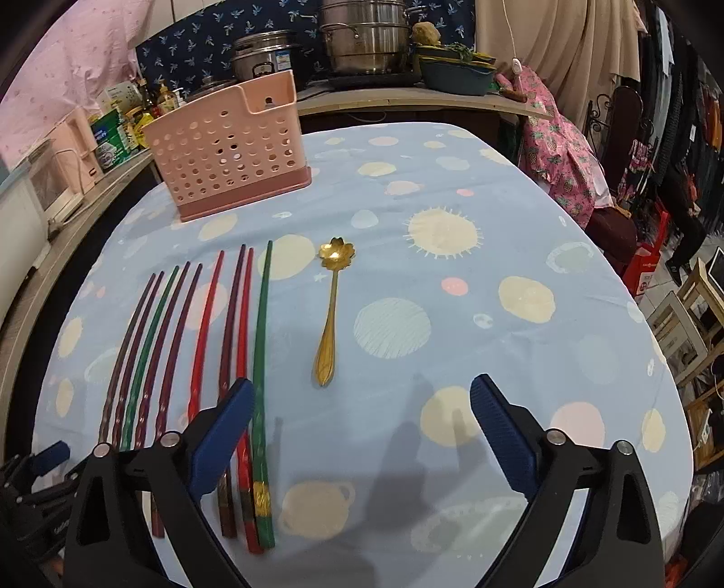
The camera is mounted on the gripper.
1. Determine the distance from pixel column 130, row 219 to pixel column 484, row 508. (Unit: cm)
about 59.8 cm
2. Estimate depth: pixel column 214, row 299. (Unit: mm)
about 211 mm
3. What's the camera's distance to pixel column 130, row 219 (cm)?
about 35.5 cm
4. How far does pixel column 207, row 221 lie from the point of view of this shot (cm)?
about 29.2 cm
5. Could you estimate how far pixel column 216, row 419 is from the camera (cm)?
about 7.9 cm
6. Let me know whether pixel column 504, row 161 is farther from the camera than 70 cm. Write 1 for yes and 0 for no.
0
